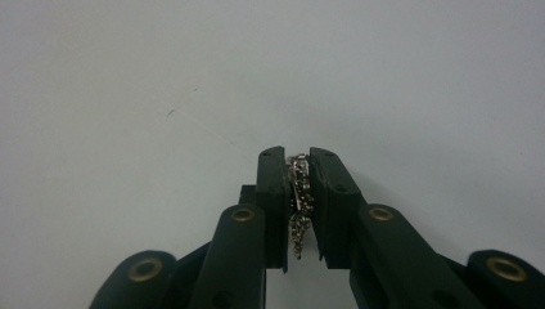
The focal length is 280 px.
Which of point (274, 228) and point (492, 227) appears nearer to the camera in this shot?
point (274, 228)

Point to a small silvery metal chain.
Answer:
(297,193)

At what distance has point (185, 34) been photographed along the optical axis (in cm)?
18.3

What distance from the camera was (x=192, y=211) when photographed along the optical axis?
133 millimetres

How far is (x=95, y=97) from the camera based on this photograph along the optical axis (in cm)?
17.0

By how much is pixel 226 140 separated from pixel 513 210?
5.25 inches

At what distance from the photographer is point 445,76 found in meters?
0.147

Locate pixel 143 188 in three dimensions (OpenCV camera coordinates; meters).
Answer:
(-0.065, 0.017, 0.141)

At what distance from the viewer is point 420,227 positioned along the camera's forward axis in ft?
0.392

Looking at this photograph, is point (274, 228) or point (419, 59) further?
point (419, 59)

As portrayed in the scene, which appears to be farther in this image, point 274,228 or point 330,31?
point 330,31

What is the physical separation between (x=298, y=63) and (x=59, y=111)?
0.148 m

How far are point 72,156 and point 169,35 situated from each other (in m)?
0.095

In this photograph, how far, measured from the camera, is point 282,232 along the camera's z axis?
0.076 m

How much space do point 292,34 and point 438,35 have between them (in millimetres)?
84

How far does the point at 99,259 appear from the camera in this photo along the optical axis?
129 mm

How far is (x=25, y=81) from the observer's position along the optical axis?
18.5 centimetres

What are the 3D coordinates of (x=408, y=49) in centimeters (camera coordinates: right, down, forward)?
(7.7, -5.9, 15.7)
